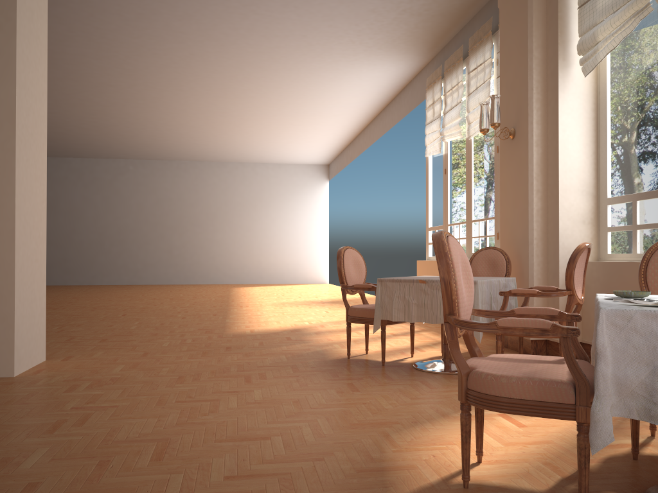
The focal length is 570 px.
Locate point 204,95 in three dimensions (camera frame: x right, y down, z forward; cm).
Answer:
(-243, -307, 1109)

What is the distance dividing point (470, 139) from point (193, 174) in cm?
1283

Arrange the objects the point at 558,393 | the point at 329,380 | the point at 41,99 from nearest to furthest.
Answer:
1. the point at 558,393
2. the point at 329,380
3. the point at 41,99

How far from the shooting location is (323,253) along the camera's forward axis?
62.7 ft

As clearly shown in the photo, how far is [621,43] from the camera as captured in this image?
4.46 m

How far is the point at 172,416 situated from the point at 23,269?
1.95 meters

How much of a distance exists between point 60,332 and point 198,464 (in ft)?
15.5

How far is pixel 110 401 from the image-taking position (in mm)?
3268

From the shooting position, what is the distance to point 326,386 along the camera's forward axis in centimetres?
365

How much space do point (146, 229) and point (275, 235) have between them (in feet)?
13.5

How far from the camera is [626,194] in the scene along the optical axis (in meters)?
4.40

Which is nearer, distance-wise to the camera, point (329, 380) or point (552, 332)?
point (552, 332)

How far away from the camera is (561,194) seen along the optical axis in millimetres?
4676

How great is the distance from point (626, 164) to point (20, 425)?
441cm

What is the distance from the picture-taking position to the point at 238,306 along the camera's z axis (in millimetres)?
9843

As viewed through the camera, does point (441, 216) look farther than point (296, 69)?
No

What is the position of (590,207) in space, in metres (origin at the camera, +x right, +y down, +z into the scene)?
(2.16, -0.38, 4.71)

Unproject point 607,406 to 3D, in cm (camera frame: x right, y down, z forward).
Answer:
(78, 43, 160)

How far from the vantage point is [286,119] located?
12978mm

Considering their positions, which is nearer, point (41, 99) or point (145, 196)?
point (41, 99)

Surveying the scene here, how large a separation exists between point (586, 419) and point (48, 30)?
855cm

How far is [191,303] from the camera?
1040cm

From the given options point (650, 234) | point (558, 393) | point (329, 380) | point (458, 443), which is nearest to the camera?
point (558, 393)
